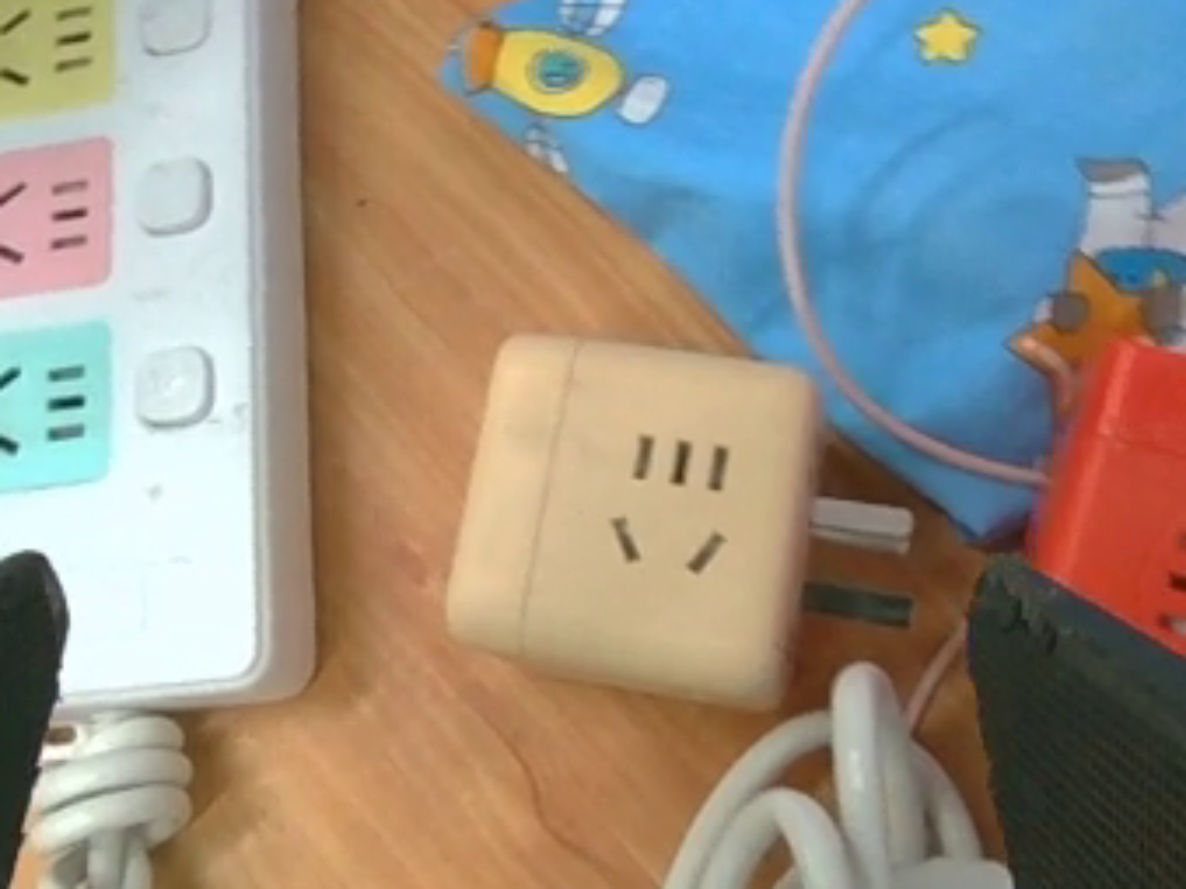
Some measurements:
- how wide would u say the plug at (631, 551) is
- 2.3 inches
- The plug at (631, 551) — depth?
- 9.9 inches
